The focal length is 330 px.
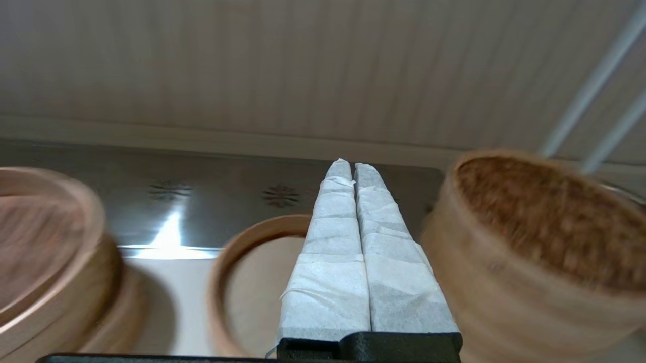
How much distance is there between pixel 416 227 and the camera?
73.2 centimetres

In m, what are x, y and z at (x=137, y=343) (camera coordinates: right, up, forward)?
(-0.272, -0.230, 0.473)

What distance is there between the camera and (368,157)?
0.88m

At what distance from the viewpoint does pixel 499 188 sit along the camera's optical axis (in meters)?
0.41

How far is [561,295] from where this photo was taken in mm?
301

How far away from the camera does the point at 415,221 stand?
76.3 centimetres

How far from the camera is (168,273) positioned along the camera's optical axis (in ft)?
1.83

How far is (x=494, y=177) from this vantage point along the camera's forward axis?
43.0 cm

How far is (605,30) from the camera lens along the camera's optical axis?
769 millimetres

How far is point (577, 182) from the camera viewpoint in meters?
0.44
